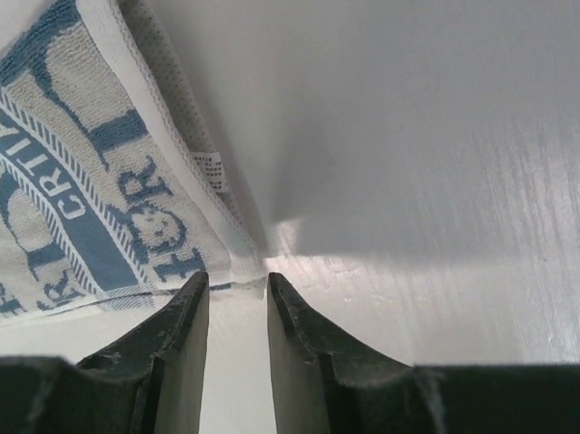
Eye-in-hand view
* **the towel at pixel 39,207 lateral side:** Left.
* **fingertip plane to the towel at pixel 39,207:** 2.0 inches.
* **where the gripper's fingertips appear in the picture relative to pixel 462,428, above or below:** Above.
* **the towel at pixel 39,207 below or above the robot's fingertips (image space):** Above.
